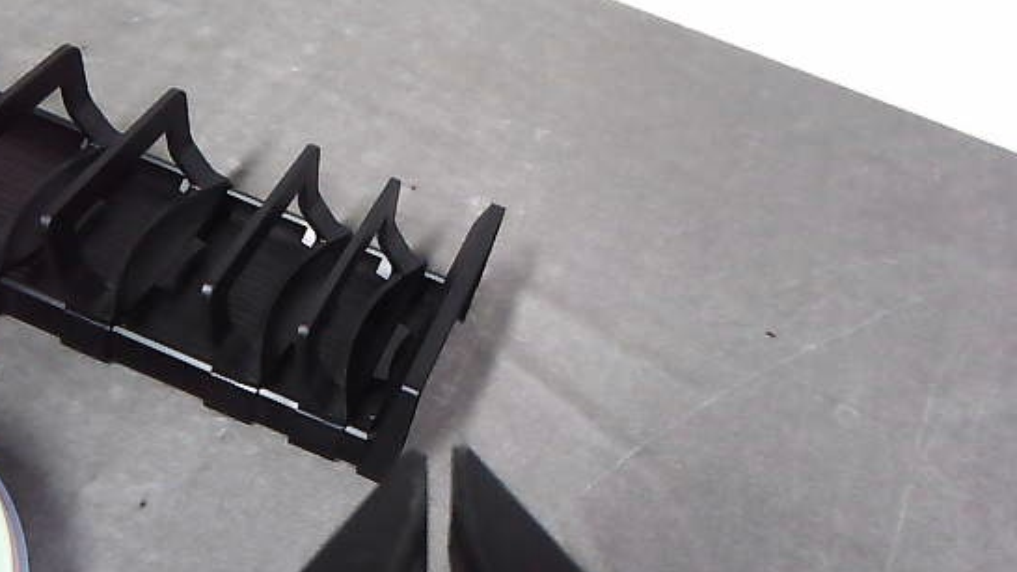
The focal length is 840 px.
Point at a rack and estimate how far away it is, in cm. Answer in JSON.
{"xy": [177, 252], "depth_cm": 41.2}
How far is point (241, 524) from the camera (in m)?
0.36
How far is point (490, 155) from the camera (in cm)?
54.1
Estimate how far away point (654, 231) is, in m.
0.52
